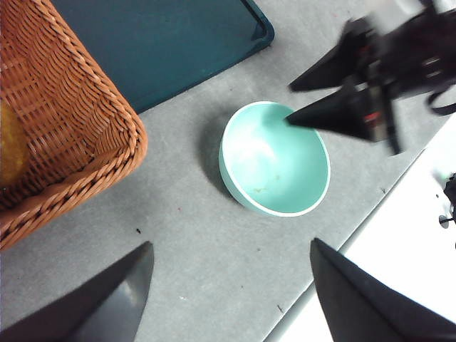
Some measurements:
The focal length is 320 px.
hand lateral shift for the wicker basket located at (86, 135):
132 mm to the left
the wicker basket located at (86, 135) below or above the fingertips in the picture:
above
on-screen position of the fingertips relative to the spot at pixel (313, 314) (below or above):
above
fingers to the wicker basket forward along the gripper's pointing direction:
177 mm
